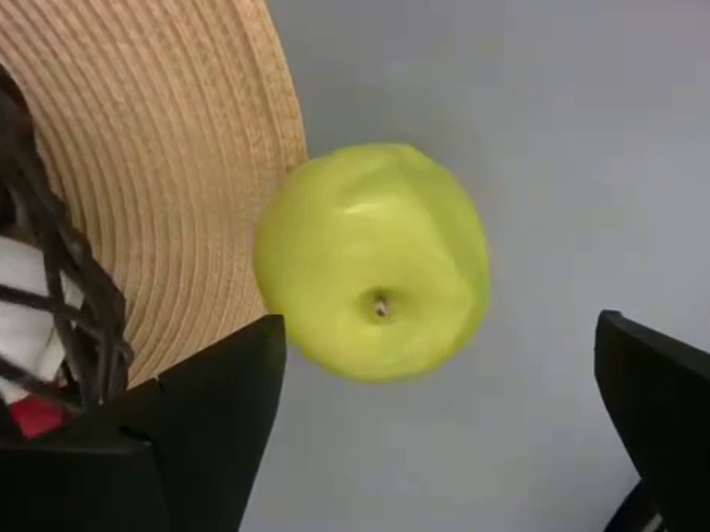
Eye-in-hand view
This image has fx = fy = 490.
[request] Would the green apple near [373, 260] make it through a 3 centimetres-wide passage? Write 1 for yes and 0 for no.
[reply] 0
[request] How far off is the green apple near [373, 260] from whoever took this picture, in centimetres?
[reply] Approximately 13.4 centimetres
